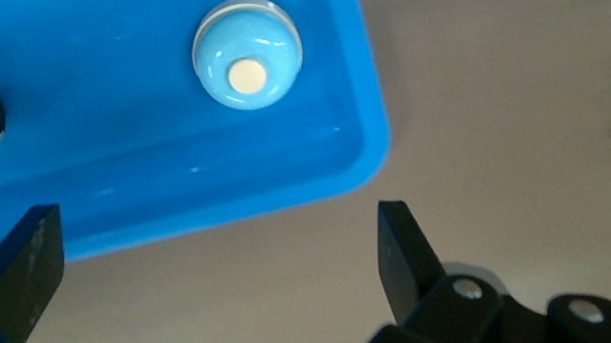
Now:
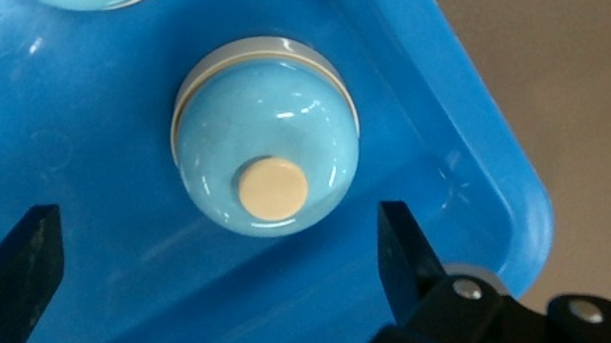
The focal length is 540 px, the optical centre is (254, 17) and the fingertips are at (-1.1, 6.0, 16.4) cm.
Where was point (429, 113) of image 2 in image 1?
[341, 71]
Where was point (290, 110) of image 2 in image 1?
[267, 40]
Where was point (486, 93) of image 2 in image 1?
[376, 74]
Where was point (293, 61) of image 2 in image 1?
[275, 16]
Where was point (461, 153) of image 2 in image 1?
[351, 101]
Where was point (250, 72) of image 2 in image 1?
[250, 14]
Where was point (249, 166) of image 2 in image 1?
[238, 61]
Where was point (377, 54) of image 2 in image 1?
[322, 28]
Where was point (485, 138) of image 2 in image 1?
[367, 98]
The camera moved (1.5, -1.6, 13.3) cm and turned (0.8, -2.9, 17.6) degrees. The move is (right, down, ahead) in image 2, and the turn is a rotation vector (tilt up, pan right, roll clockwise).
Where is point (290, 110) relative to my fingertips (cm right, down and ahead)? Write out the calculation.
Match in image 1: (267, 40)
Lens distortion: small
With the camera's turn undone = (267, 40) rotated by (-0.8, 2.9, -17.6) degrees = (302, 38)
Parallax in y = 38 - 110 = -72 px
Pixels from centre = 38 - 17 = 21 px
Depth = (focal length * move down - pixels from centre * move ahead) / parallax = (540 * (-1.6) - 21 * 13.3) / (-72) = (-864 - 279.3) / (-72) = -1143.3 / (-72) = 15.9 cm
Right of the camera = (x - centre x) * depth / focal length = (290 - 254) * 15.9 / 540 = 1.1 cm
Down from the camera = (y - centre y) * depth / focal length = (110 - 17) * 15.9 / 540 = 2.7 cm
Offset = (right, down, depth) - fingertips = (1.1, 2.7, 15.9) - (-1.1, 6.0, 16.4) = (2.2, -3.3, -0.5) cm
Would the fingertips close on that exact spot? no
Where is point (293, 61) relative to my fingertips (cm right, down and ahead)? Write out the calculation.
Match in image 1: (275, 16)
Lens distortion: small
With the camera's turn undone = (275, 16) rotated by (-0.8, 2.9, -17.6) degrees = (302, 13)
Parallax in y = 13 - 61 = -48 px
Pixels from centre = 13 - 17 = -4 px
Depth = (focal length * move down - pixels from centre * move ahead) / parallax = (540 * (-1.6) - (-4) * 13.3) / (-48) = (-864 - (-53.2)) / (-48) = -810.8 / (-48) = 16.9 cm
Right of the camera = (x - centre x) * depth / focal length = (293 - 254) * 16.9 / 540 = 1.2 cm
Down from the camera = (y - centre y) * depth / focal length = (61 - 17) * 16.9 / 540 = 1.4 cm
Offset = (right, down, depth) - fingertips = (1.2, 1.4, 16.9) - (-1.1, 6.0, 16.4) = (2.3, -4.6, 0.5) cm
Would the fingertips close on that exact spot? no
